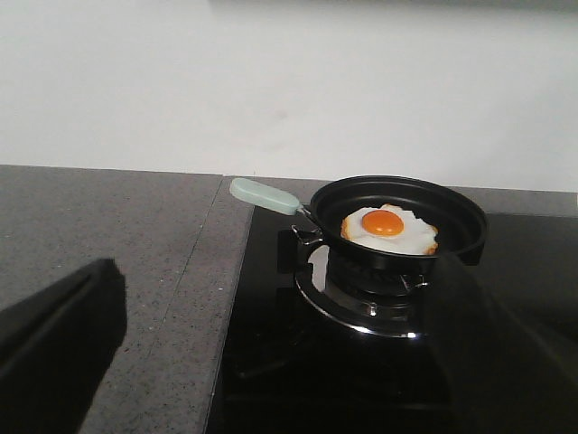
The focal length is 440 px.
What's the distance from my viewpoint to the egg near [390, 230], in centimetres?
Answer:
41 cm
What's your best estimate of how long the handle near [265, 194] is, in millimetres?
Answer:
67 mm
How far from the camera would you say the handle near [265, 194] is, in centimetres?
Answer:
39 cm
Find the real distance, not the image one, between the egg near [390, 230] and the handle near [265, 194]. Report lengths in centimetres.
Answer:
12 cm
